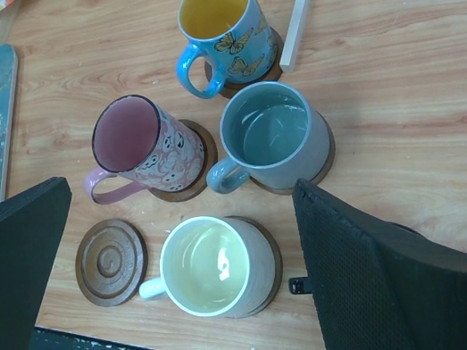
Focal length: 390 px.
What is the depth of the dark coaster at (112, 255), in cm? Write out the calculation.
Real size ~ 10.7 cm
Edge pixels: (111, 220), (111, 305)
Size in pixels = 305 - 220 = 85 px
Distance from the camera = focal length * real size / size in pixels = 390 * 10.7 / 85 = 49.1 cm
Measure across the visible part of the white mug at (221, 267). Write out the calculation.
Real size ~ 11.4 cm
Edge pixels: (163, 249), (271, 284)
Size in pixels = sqrt((271 - 163)**2 + (284 - 249)**2) = 114 px
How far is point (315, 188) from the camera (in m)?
0.13
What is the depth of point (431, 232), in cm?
36.7
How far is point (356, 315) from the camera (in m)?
0.09
